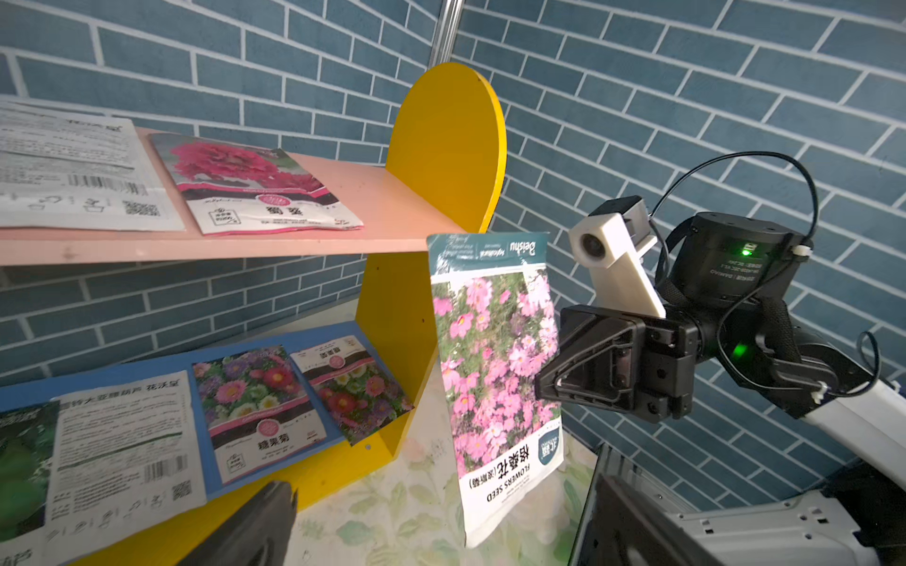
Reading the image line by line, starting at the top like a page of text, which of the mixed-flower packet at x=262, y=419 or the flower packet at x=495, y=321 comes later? the mixed-flower packet
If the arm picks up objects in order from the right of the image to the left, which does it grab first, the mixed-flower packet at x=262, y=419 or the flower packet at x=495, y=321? the flower packet
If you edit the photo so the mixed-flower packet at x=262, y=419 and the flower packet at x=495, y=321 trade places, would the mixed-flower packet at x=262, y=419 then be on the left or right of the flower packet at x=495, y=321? right
